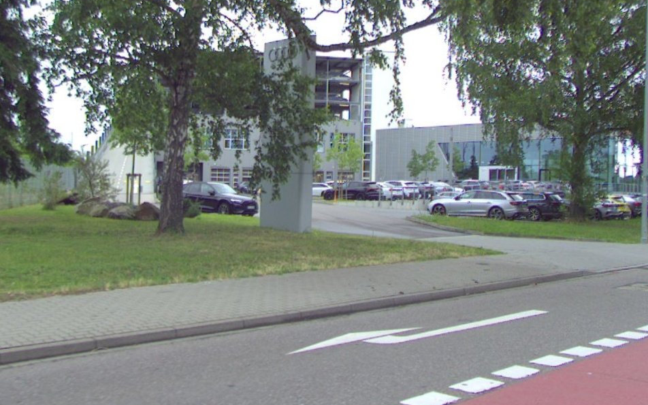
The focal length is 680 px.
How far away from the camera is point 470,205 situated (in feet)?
111

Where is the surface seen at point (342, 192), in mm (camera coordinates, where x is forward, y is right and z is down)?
(49975, 1207, -685)

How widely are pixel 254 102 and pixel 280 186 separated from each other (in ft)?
8.80

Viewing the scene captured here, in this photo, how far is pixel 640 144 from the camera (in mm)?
29679

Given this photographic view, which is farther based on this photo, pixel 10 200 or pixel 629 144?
pixel 629 144

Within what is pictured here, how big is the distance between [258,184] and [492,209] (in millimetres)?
17672

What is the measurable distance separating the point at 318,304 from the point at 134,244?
654 centimetres

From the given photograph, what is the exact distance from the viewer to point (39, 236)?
14.7 meters

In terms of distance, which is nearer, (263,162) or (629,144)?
(263,162)

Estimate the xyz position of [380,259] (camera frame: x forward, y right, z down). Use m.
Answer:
(14.83, 1.13, 1.18)

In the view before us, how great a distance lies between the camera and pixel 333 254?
14941 millimetres

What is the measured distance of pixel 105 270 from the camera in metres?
10.6

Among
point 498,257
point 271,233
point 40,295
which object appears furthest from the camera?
point 271,233

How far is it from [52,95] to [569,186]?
24031 mm

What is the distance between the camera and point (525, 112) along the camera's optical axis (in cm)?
2886

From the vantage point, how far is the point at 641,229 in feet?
95.9

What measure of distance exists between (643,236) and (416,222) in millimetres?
8814

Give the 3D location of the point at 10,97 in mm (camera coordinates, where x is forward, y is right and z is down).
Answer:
(17295, -8504, -2747)

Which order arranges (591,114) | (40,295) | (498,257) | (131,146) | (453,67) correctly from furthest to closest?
(453,67) → (591,114) → (131,146) → (498,257) → (40,295)

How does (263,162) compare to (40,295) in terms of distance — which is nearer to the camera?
(40,295)

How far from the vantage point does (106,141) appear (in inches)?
1003

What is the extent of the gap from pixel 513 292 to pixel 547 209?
81.8 ft

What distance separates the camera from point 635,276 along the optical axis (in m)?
15.4
